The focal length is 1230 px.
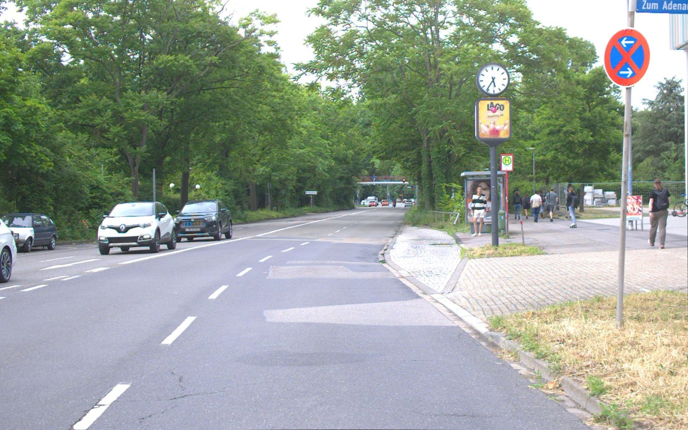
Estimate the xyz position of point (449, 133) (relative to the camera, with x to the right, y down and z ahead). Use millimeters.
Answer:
(5995, -4223, 67963)

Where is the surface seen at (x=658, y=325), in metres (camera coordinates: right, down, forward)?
(3.57, 1.28, 13.84)

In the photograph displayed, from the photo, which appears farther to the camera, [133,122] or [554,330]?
[133,122]

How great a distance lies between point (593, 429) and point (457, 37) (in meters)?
71.3

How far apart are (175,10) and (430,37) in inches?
627

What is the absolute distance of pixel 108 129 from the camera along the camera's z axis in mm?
68814

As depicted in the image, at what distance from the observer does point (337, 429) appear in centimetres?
846

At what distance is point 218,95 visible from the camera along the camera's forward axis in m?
74.8

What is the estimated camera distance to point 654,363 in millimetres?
10675

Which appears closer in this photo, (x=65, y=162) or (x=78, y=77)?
(x=65, y=162)

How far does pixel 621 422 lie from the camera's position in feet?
26.5

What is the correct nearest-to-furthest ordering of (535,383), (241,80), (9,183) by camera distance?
(535,383)
(9,183)
(241,80)

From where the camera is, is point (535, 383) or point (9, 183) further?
point (9, 183)

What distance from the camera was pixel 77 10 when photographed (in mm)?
62758

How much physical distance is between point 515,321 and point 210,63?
50817 mm

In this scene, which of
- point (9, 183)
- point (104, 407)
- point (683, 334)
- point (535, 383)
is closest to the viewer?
point (104, 407)

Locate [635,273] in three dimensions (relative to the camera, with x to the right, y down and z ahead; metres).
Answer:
(5.61, 1.19, 23.41)

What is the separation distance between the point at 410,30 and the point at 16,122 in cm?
3334

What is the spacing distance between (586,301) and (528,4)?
57.0 meters

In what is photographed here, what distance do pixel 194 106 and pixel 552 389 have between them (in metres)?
60.5

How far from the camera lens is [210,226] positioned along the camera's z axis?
158 ft

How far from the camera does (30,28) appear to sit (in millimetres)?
66851

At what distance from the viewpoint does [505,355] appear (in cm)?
1279
